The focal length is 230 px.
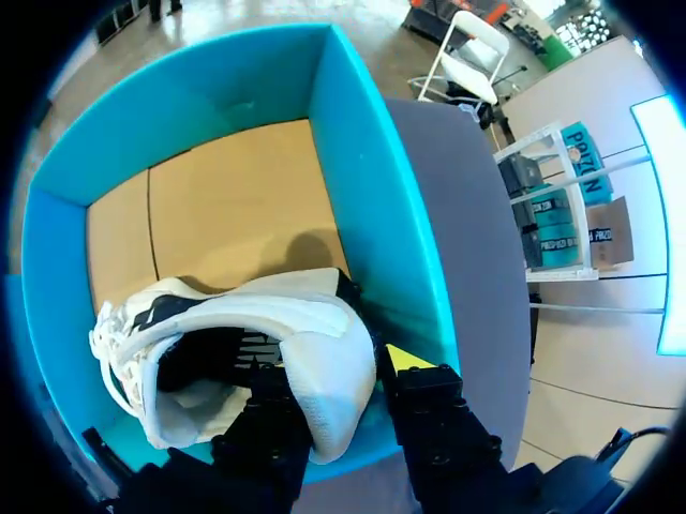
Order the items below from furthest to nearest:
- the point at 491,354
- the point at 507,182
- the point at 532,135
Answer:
1. the point at 507,182
2. the point at 532,135
3. the point at 491,354

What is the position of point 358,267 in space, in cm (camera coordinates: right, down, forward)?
(0.0, 0.3, 20.2)

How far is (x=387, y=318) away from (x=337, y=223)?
0.364 feet

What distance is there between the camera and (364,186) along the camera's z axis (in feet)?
0.473

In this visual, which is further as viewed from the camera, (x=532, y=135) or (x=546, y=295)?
(x=546, y=295)

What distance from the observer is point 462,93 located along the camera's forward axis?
1.255 meters

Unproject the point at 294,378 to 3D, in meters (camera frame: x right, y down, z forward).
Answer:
(-0.022, 0.039, 0.067)

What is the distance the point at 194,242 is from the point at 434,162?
313mm

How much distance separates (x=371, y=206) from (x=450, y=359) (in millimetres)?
105

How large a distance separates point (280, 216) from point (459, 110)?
36.4 cm

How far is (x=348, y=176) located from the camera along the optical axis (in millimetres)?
165

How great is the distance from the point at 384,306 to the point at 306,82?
0.721ft

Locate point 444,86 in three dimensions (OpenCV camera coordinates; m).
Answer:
(0.732, -1.510, 1.376)

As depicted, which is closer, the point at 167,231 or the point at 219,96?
the point at 219,96

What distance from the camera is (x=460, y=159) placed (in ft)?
0.972

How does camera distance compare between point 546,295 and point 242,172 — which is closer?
point 242,172

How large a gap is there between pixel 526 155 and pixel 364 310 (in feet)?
5.149

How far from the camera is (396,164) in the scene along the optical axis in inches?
4.11

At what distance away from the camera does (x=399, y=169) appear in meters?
0.104

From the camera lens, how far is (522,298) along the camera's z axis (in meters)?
0.326

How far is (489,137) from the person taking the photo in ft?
4.851

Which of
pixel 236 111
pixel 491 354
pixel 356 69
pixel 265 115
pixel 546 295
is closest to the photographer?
pixel 356 69

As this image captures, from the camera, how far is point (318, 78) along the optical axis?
154 millimetres
